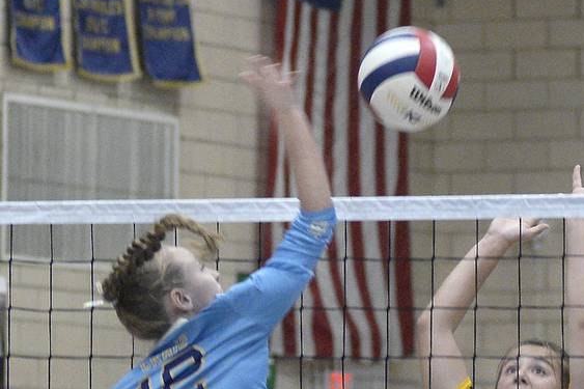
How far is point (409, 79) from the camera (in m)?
8.679
